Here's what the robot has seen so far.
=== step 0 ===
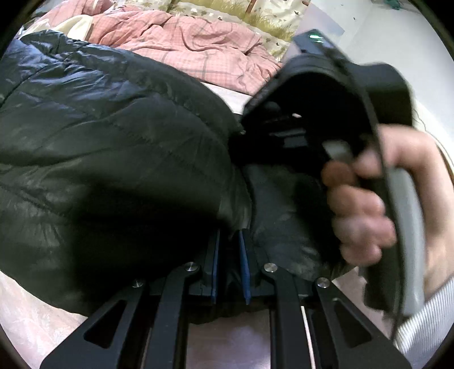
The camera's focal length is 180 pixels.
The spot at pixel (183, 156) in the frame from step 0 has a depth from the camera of 4.2 in.
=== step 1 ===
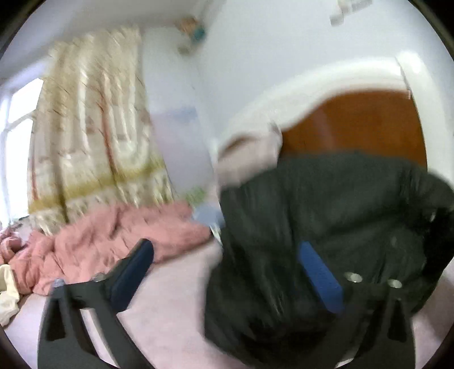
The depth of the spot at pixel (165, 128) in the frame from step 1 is 49.6 in.
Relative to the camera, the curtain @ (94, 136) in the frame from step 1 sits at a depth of 35.0 in.
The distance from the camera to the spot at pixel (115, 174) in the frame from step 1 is 40.7 in.
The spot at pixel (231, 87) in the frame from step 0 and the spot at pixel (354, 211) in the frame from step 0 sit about 16.7 in from each other.
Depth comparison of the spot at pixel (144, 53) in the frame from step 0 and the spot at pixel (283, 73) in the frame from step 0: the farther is the spot at pixel (144, 53) in the frame from step 0.
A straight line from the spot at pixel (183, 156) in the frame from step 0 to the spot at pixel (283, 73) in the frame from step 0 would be 3.1 in long.
